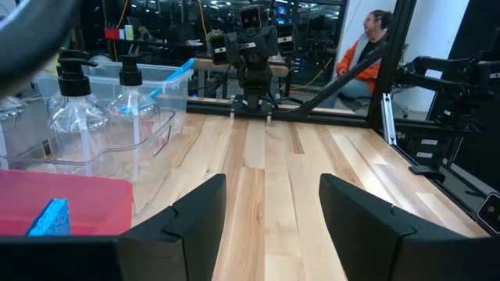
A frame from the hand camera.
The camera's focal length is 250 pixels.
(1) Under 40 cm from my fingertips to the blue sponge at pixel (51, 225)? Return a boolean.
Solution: true
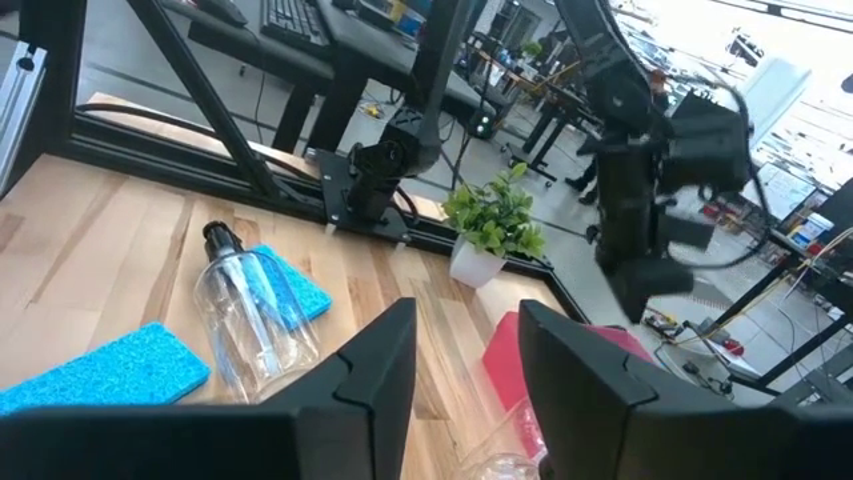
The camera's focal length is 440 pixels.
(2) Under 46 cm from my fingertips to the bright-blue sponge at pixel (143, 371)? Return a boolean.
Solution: true
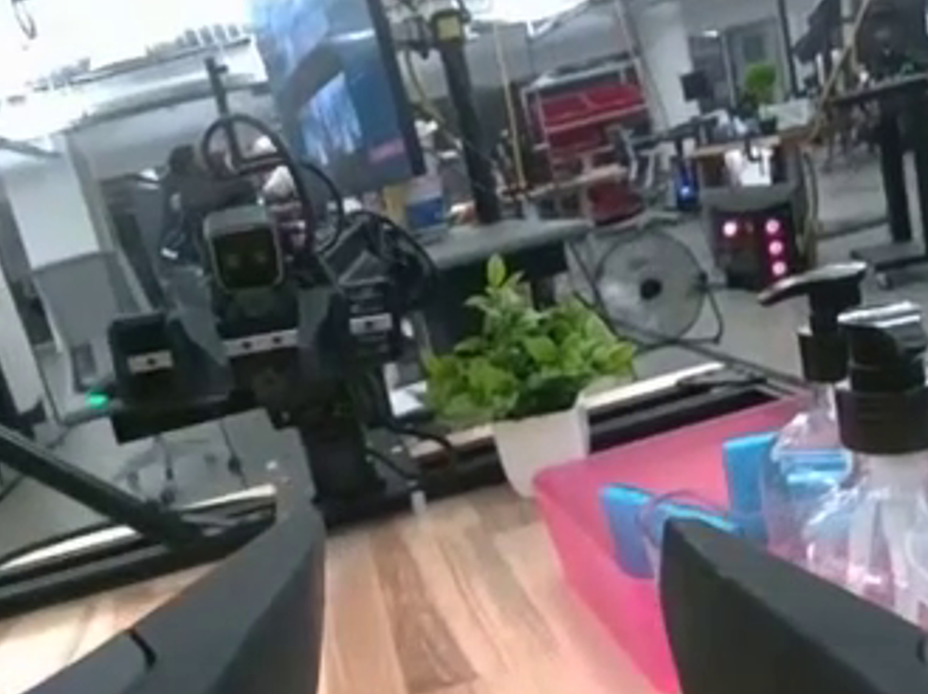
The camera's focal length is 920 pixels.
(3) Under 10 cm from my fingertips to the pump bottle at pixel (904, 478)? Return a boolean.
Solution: false
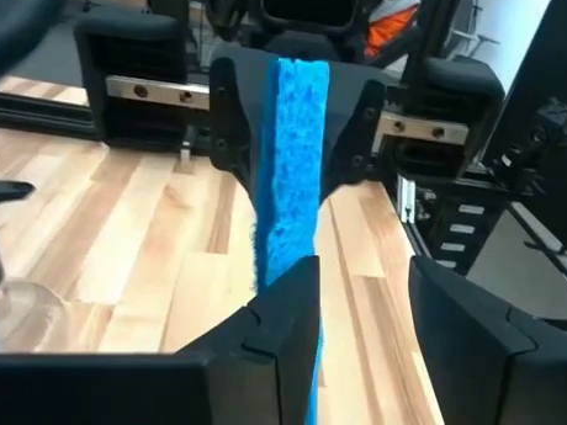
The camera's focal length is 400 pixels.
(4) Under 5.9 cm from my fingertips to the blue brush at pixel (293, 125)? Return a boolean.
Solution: true
